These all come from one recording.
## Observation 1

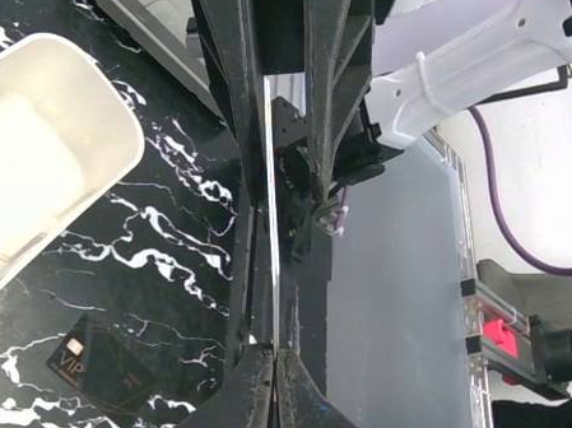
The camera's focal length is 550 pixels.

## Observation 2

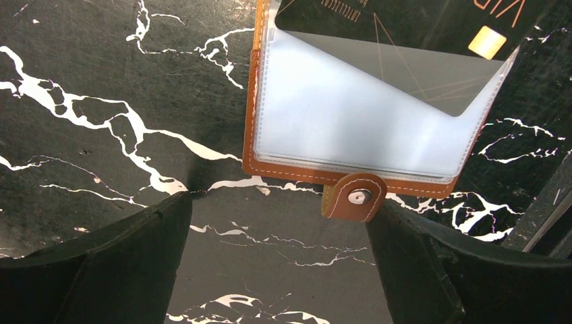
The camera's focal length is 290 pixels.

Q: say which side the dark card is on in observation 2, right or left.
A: right
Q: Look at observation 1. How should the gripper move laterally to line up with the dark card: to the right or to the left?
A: left
